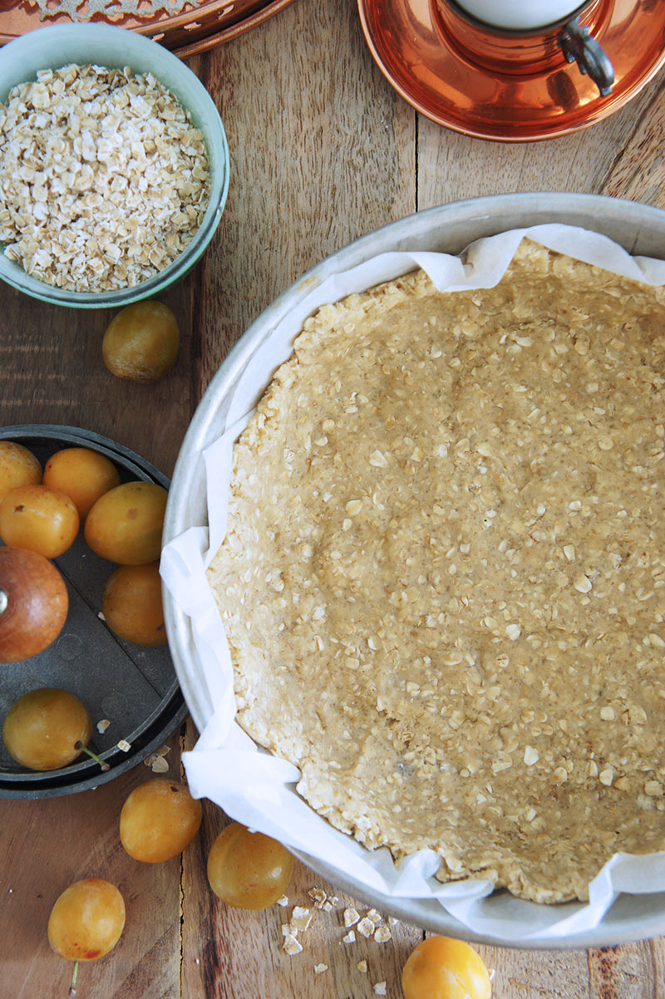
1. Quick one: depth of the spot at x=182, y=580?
Approx. 0.406 m.
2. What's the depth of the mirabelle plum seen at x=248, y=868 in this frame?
Approx. 0.429 m.
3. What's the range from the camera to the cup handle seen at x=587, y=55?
Approx. 0.420 m.
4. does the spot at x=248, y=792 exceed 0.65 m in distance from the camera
No.
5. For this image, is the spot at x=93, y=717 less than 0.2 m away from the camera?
No.
